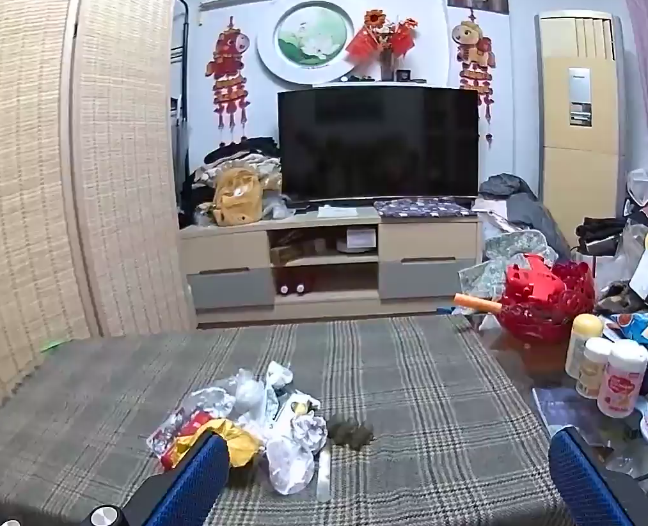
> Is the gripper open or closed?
The gripper is open, with its two blue-padded fingers wide apart.
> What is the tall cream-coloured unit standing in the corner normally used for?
It looks like a standing air conditioner, which is used to cool or heat a room.
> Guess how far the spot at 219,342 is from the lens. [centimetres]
Approx. 77cm.
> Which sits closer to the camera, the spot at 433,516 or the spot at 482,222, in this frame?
The spot at 433,516.
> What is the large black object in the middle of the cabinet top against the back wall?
A flat-screen television
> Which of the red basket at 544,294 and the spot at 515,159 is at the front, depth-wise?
The red basket at 544,294.
